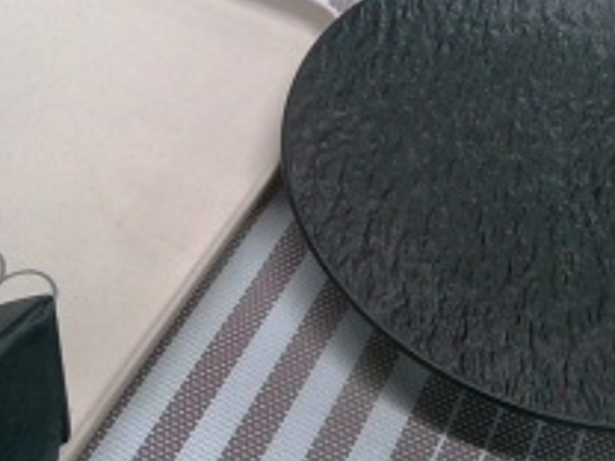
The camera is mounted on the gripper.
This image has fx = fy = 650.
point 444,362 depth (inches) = 7.2
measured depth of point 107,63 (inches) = 11.0
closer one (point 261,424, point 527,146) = point 261,424
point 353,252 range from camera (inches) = 8.1
